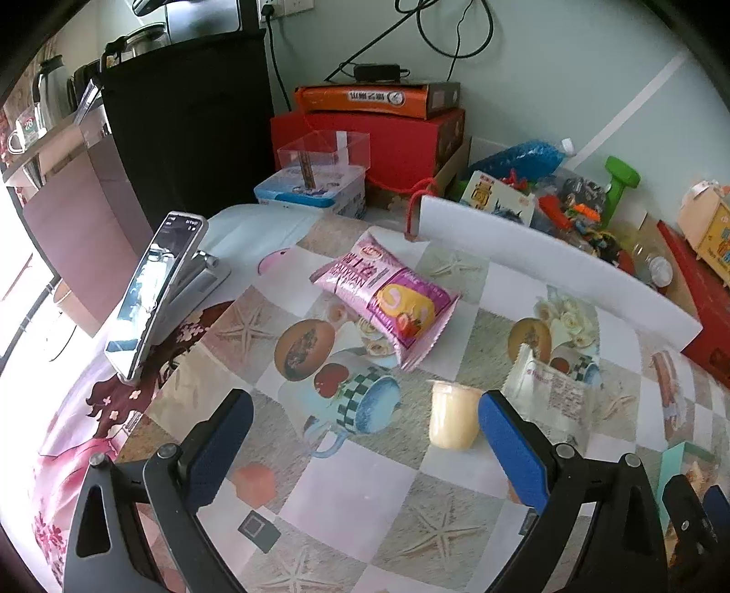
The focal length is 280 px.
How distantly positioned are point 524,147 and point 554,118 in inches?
4.25

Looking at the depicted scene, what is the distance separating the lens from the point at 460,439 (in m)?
0.142

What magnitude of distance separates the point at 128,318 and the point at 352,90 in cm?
41.3

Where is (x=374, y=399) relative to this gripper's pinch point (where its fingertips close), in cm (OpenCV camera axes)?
(0.8, 2.1, 4.8)

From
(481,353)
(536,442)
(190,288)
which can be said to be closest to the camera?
(536,442)

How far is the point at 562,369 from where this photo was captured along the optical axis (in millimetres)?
178

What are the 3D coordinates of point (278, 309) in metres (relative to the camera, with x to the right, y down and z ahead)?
(-0.069, -0.004, 0.223)

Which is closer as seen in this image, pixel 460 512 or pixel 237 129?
pixel 460 512

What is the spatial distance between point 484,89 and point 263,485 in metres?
0.628

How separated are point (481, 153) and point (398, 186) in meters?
0.227

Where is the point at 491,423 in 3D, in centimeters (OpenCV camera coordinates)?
(4.9, 4.2, 9.5)

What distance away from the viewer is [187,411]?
0.520 ft

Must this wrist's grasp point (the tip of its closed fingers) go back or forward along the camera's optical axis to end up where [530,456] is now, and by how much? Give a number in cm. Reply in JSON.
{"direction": "back", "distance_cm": 6.7}

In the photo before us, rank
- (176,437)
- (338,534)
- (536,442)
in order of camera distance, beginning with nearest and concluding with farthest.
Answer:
1. (536,442)
2. (338,534)
3. (176,437)

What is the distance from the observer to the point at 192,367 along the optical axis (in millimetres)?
169

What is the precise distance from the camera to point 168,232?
218 millimetres

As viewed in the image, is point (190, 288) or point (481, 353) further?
point (190, 288)

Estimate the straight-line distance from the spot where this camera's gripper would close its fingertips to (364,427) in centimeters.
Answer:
5.2

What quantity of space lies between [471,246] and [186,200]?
16.47 inches

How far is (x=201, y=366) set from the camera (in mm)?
174

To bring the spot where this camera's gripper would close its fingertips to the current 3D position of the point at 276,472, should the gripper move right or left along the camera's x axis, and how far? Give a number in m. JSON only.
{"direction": "left", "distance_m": 0.054}

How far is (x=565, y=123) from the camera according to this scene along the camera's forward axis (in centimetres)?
31.9

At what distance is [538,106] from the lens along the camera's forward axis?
327mm

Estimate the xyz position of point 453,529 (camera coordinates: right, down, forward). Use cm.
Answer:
(5.3, 12.7, 12.3)

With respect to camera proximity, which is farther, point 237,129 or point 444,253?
point 237,129

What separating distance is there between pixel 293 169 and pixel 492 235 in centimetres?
27.3

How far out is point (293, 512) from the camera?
134 mm
